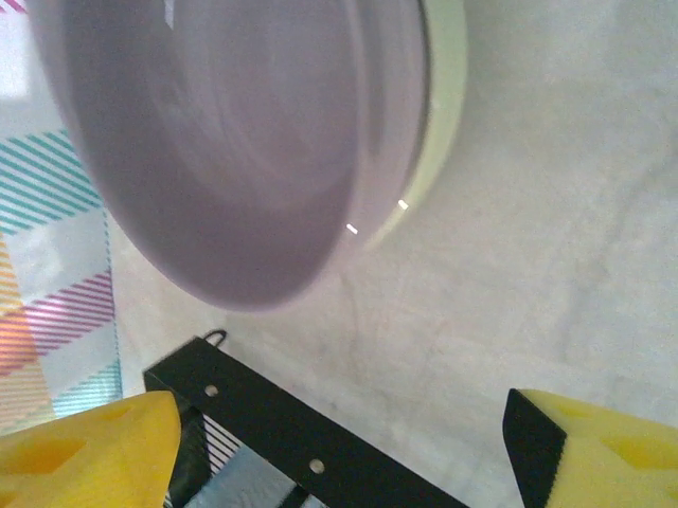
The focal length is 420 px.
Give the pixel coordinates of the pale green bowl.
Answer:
(450,95)

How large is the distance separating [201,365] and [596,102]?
294 mm

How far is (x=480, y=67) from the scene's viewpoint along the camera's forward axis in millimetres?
166

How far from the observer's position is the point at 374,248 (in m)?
0.234

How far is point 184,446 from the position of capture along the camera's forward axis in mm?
387

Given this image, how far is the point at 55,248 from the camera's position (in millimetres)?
399

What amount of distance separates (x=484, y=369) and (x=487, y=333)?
2.4cm

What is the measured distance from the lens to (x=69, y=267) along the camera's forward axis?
0.423 m

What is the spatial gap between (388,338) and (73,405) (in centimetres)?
50.4

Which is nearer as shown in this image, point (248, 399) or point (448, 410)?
point (448, 410)

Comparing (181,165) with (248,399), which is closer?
(181,165)

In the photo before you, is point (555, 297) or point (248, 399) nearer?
point (555, 297)

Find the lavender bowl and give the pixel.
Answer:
[233, 138]

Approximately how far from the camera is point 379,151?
0.320 ft

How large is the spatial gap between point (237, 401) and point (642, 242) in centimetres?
25.5

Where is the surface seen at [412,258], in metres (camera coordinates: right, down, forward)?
(0.042, 0.002, 0.223)

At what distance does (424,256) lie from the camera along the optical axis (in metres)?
0.218

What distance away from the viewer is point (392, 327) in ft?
0.825

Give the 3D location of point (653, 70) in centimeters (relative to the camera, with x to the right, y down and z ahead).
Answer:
(10.7, -6.2, 13.8)
